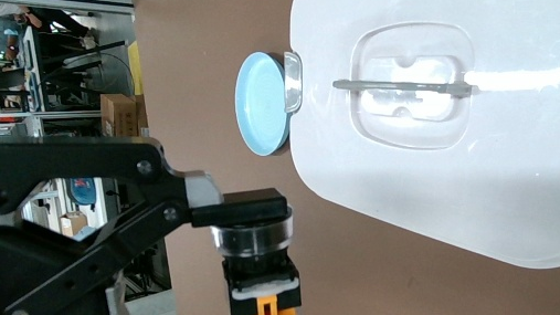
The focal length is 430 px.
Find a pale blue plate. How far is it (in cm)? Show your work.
Pixel: (260, 100)
Edge pixels: (255, 53), (267, 153)
Apparent size = √((267 - 255)² + (153 - 53)²) = 101 px
Physical size ≈ 18.6 cm
Distance = focal length × physical size / apparent size = 430 × 18.6 / 101 = 79.2 cm
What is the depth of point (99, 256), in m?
0.157
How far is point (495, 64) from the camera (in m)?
0.288
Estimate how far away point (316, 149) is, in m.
0.447
